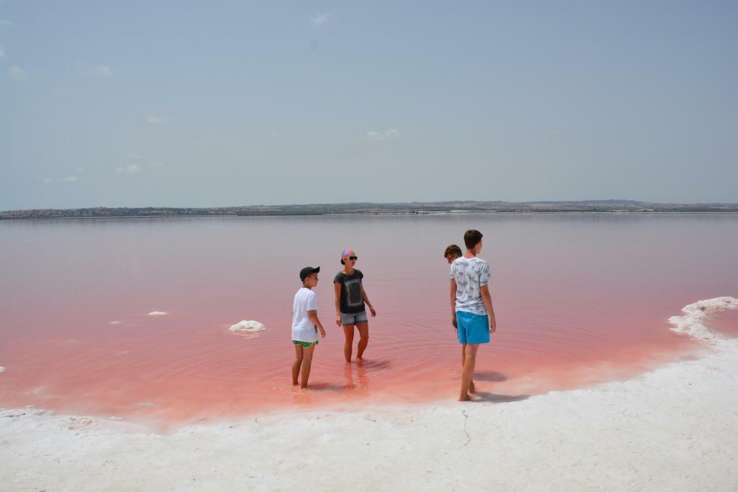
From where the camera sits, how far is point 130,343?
9.19m

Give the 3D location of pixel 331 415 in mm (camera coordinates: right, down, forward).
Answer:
(-375, 1684, 5586)

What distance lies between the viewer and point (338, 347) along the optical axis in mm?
8836

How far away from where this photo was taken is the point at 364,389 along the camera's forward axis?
6754 millimetres

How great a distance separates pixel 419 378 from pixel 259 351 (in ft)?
8.92

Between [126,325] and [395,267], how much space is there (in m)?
9.65

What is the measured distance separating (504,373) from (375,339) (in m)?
2.62

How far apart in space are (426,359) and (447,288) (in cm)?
634

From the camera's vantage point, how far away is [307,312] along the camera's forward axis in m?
6.50

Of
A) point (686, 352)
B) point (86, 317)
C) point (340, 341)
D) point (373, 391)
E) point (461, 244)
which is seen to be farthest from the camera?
point (461, 244)

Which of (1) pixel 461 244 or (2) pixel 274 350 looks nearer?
(2) pixel 274 350

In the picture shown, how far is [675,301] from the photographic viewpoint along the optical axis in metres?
12.1

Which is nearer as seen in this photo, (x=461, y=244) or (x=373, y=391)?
(x=373, y=391)

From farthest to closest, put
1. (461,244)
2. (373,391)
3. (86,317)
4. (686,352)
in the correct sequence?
(461,244), (86,317), (686,352), (373,391)

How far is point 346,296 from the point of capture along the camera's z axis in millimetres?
7547

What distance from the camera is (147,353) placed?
8.60 meters

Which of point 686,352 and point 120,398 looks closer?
point 120,398

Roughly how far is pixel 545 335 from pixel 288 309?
5245 millimetres

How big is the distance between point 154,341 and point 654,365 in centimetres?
752

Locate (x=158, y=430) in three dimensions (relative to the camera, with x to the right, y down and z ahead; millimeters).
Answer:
(-2073, 1820, 5547)

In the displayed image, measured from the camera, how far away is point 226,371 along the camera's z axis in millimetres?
7652

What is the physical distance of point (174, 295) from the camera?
13984 millimetres

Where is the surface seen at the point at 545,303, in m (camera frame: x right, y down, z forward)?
(3.80, 1.23, 12.14)
